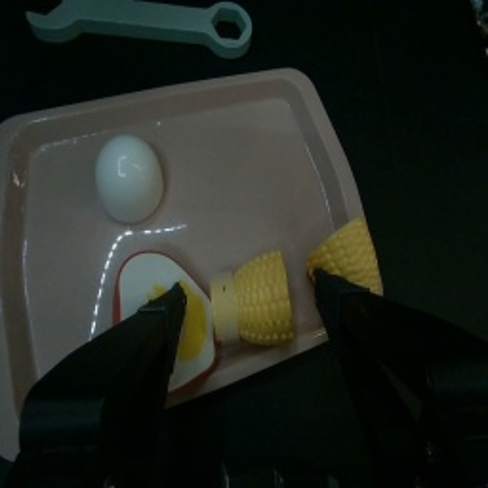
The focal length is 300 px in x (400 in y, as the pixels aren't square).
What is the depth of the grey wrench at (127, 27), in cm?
21.2
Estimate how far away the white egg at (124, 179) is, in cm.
16.8
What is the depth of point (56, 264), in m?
0.168
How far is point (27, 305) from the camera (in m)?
0.160
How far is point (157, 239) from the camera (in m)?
0.182
